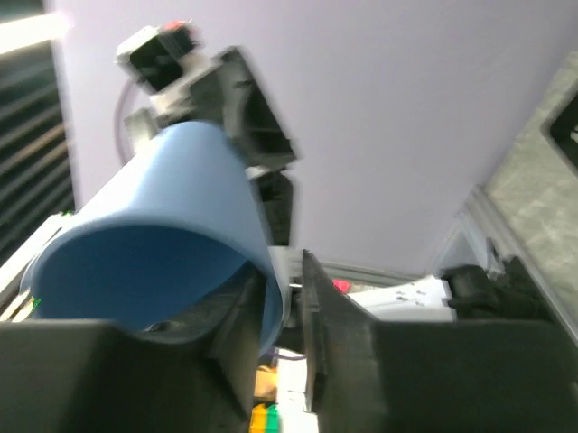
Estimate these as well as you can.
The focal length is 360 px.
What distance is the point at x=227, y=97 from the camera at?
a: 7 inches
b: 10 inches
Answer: b
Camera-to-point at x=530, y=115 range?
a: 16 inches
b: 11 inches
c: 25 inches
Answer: c
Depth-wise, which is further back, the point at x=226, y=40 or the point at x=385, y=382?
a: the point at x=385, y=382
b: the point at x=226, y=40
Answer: b
